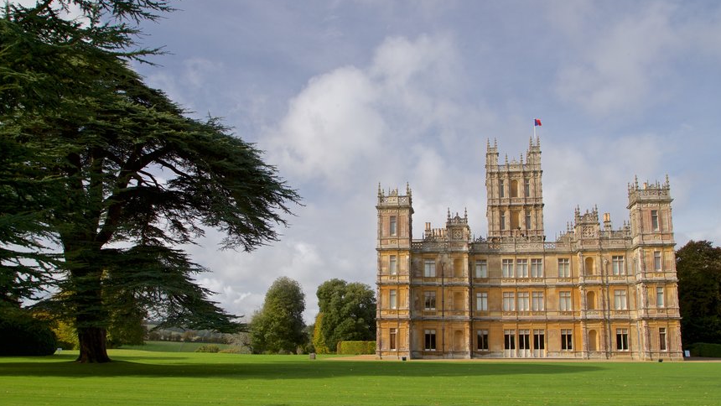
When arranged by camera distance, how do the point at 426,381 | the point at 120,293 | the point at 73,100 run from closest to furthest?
the point at 73,100
the point at 426,381
the point at 120,293

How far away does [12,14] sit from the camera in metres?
9.38

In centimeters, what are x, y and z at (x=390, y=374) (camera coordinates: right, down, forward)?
(102, 588, 2140)

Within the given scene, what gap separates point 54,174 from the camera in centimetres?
1655

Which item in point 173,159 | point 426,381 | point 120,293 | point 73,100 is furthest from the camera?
point 173,159

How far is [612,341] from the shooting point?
4371 cm

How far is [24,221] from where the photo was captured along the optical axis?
8.19 meters

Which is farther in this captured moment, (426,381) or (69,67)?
(426,381)

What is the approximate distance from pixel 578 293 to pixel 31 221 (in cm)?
4182

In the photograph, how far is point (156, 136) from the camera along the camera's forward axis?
23.2 meters

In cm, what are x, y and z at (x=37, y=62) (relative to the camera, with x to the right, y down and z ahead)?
(-464, -202, 909)

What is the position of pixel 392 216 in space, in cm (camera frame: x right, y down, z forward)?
(230, 93, 4450)

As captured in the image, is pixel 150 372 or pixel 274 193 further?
pixel 274 193

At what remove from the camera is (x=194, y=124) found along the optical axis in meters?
23.3

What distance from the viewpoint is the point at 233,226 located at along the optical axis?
24914 millimetres

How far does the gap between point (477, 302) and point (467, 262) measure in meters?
3.12

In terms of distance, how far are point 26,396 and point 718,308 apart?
46.4 m

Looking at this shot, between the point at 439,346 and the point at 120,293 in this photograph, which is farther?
the point at 439,346

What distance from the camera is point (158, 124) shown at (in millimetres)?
22669

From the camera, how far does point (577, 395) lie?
13819 millimetres

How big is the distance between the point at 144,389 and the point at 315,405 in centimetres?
502

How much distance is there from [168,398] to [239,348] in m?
51.1

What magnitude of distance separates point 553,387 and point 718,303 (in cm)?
3641
